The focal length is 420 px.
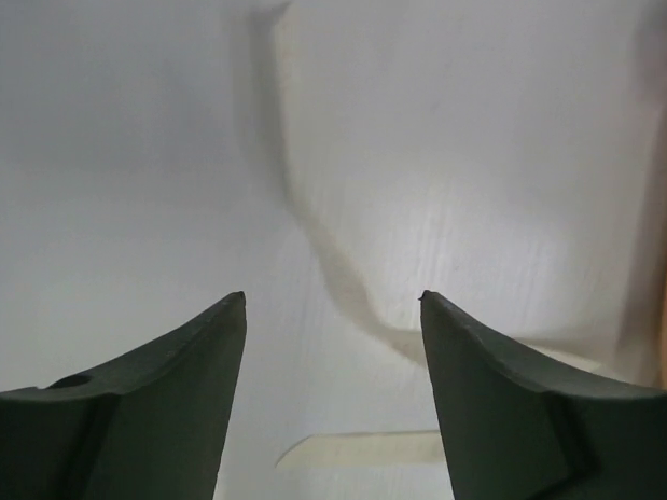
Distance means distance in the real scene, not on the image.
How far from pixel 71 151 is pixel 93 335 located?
0.092 metres

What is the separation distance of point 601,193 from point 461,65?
11.4cm

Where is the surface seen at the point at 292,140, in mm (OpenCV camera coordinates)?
(-20, -53, 201)

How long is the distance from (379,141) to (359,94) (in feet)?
0.081

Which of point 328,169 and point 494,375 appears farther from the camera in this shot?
point 328,169

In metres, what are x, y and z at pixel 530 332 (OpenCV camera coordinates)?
(0.123, 0.051, 0.259)

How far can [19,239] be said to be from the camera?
0.193 metres

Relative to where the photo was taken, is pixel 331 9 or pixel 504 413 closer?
pixel 504 413

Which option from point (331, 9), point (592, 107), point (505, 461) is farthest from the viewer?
point (592, 107)

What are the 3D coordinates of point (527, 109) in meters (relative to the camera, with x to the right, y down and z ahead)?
(0.101, -0.074, 0.217)

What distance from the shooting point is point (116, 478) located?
0.066 m

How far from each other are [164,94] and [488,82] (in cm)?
15.6

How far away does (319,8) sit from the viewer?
18.6cm

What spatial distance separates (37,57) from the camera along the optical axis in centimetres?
17.4

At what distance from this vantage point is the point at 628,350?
27.7 centimetres

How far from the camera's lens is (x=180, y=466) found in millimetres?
88

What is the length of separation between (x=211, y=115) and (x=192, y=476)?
0.151 metres

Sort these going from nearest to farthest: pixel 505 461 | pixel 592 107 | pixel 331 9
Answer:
pixel 505 461, pixel 331 9, pixel 592 107

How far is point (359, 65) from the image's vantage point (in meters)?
0.196

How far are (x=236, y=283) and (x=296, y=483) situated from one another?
0.461 ft

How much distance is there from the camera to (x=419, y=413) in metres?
0.263

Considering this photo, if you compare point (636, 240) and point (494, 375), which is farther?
point (636, 240)

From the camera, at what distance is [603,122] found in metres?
0.226
